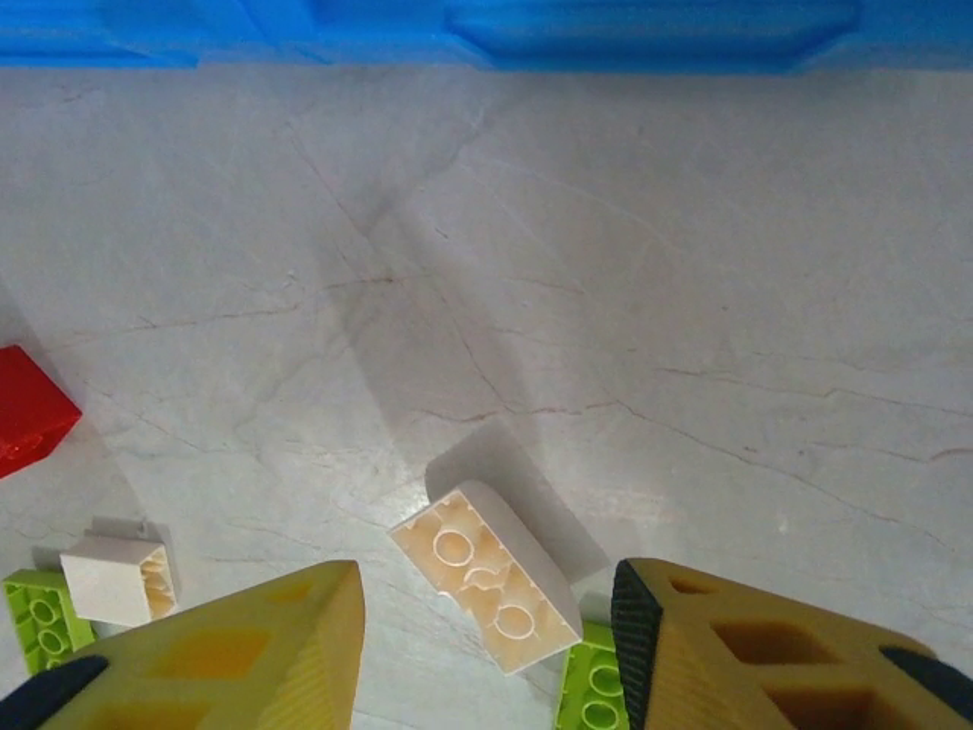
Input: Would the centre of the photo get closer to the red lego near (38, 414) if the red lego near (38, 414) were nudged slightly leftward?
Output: no
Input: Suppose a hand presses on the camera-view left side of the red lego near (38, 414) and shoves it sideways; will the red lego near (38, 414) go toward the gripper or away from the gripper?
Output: toward the gripper
